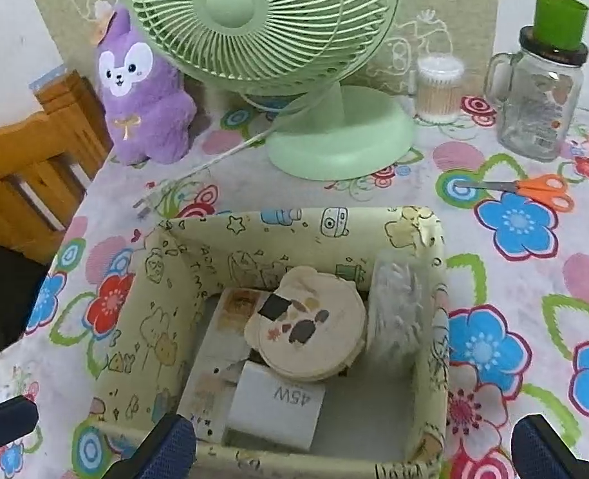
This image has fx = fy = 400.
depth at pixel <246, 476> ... 24.3 centimetres.
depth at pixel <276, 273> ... 29.0 centimetres.
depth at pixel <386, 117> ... 43.4 centimetres.
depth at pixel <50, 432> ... 29.6 centimetres.
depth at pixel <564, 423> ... 21.1 centimetres.
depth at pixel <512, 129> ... 37.2 centimetres.
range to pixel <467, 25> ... 41.0 centimetres.
